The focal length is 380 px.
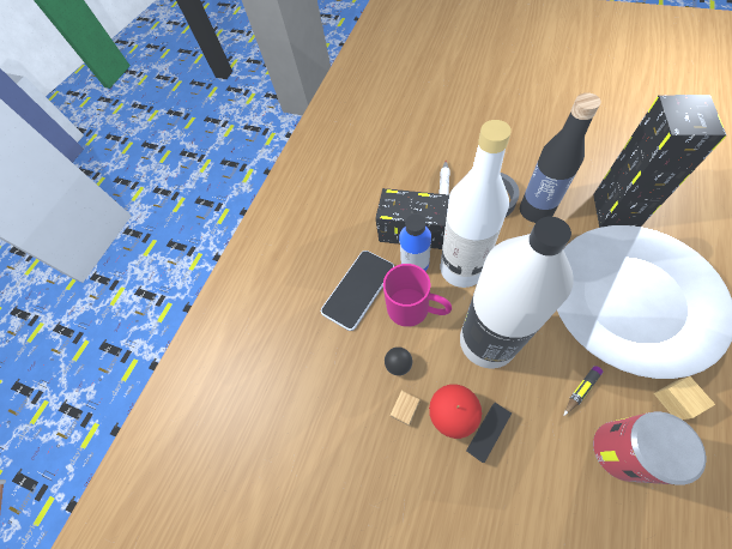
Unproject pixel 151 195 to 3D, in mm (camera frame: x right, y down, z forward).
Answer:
(-1162, -425, 2096)

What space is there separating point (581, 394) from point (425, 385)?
218 mm

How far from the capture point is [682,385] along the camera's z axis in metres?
0.50

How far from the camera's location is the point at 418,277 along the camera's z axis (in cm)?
59.3

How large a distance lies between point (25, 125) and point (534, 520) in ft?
6.70

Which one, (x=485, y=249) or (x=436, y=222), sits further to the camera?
(x=436, y=222)

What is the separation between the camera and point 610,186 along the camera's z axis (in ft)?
2.06

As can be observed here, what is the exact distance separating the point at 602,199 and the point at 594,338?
0.827 ft

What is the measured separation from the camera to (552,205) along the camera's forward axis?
0.64 metres

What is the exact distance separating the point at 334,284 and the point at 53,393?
167.9 cm

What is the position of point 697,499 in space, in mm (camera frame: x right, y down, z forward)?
(421, 285, 474)

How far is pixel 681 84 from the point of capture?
2.591 ft

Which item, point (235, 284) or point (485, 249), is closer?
point (485, 249)

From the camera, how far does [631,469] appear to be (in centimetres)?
43.3

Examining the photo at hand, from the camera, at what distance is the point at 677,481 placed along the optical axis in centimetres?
39.6

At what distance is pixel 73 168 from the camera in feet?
5.60

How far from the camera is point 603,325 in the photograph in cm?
58.1

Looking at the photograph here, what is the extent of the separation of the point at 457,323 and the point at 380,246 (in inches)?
7.68

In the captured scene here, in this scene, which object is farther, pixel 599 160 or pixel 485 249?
pixel 599 160

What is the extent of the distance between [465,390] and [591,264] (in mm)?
315

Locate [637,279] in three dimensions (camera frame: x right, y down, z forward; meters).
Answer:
(0.438, 0.009, 0.608)
